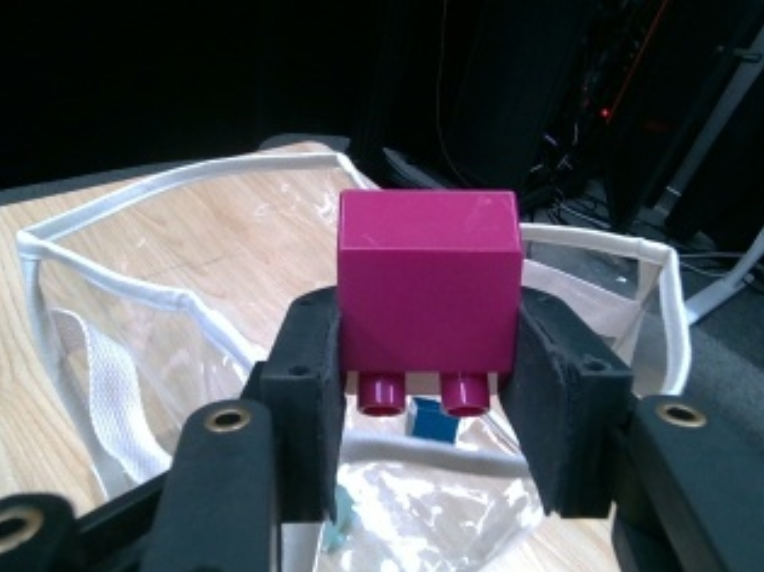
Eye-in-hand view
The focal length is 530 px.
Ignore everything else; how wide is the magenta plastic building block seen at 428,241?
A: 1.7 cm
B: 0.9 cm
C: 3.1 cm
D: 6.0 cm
C
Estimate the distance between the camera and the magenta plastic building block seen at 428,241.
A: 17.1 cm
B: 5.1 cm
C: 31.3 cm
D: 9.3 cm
D
